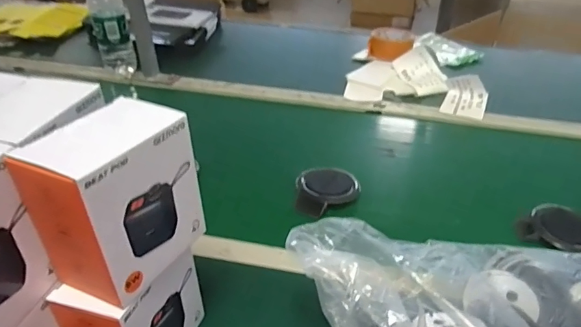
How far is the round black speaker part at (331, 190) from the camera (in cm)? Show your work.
Edge pixels: (296, 191), (360, 191)
True size ≈ 8.9 cm
Size in the image = 360 - 296 = 64 px
Focal length ≈ 440 px
Distance = focal length * true size / size in the image = 440 * 8.9 / 64 = 61.2 cm
